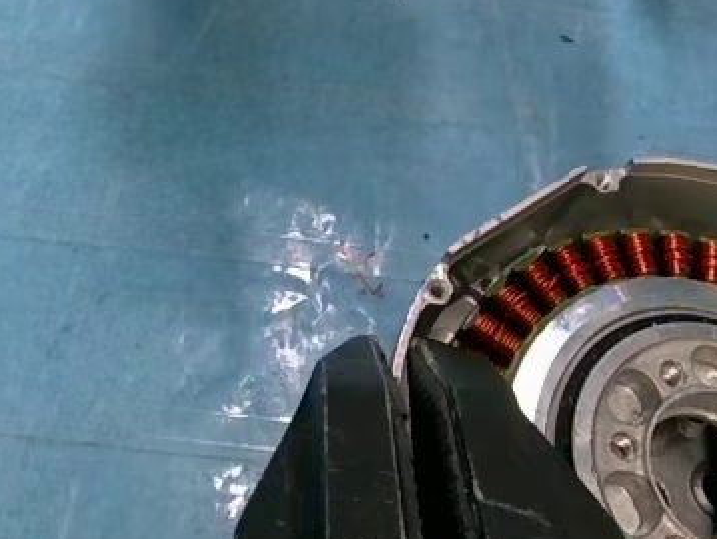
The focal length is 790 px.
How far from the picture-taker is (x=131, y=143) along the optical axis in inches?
6.26

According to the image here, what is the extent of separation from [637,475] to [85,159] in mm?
116

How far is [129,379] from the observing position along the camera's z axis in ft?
0.449

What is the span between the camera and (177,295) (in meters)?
0.145

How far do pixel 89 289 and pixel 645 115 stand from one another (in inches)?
4.95

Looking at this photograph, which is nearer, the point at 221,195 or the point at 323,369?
the point at 323,369

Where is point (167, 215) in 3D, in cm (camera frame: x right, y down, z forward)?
(-3.7, -1.0, 15.2)

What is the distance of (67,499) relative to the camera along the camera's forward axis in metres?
0.127

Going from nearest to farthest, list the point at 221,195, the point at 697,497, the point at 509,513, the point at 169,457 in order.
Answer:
1. the point at 509,513
2. the point at 697,497
3. the point at 169,457
4. the point at 221,195

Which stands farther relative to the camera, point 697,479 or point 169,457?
point 169,457

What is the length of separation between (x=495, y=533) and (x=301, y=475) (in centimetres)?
1.9

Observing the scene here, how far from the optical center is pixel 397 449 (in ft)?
0.241

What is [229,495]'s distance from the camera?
5.13 inches

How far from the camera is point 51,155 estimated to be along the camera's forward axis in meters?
0.156

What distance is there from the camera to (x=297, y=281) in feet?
0.489

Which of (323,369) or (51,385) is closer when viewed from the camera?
(323,369)

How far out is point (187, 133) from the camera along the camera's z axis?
16.2 cm

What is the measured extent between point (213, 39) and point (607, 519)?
14.0 cm

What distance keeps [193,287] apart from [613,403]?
0.251ft

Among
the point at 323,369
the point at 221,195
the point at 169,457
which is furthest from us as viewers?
the point at 221,195

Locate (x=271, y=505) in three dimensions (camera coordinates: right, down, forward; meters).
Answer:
(-0.008, 0.021, 0.070)

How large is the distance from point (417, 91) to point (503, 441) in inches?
4.58

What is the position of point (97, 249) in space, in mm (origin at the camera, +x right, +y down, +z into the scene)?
(-50, -4, 147)
